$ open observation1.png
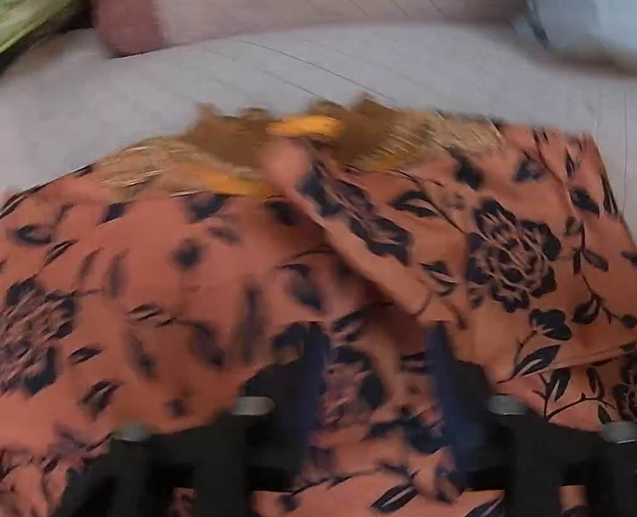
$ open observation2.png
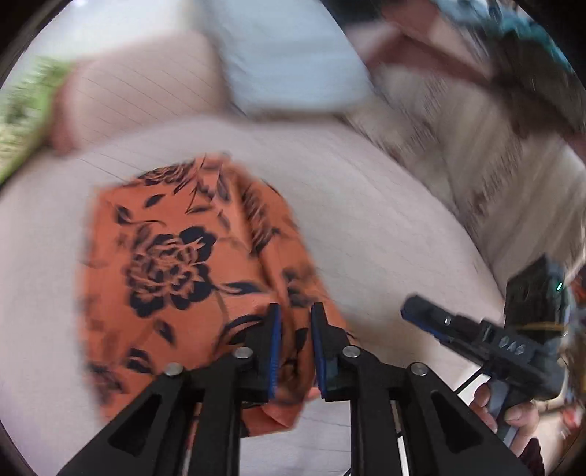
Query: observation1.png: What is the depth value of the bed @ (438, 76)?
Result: 332 mm.
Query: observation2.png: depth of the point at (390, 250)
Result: 319 mm.
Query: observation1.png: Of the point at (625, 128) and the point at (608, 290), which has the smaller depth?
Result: The point at (608, 290).
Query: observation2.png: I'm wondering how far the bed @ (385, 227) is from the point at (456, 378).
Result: 282 mm.
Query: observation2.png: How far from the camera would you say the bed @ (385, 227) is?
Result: 344 mm.
